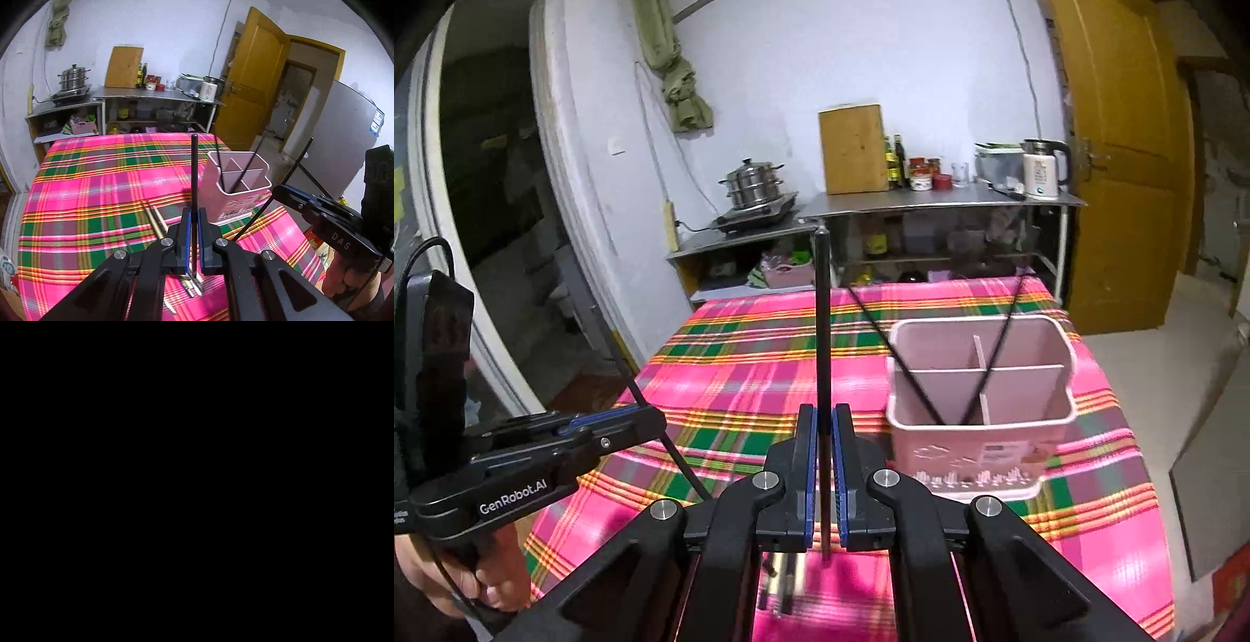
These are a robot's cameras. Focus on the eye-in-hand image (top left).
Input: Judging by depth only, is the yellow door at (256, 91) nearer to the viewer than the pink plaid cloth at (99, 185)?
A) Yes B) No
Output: B
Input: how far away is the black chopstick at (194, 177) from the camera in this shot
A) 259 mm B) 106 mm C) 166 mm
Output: B
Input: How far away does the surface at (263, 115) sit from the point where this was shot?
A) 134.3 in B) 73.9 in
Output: B
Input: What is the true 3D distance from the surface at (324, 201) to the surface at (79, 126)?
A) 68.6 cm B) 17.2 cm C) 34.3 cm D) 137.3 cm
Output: D
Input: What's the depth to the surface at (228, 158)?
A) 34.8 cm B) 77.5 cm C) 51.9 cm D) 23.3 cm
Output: A
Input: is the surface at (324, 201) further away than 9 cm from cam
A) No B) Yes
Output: B
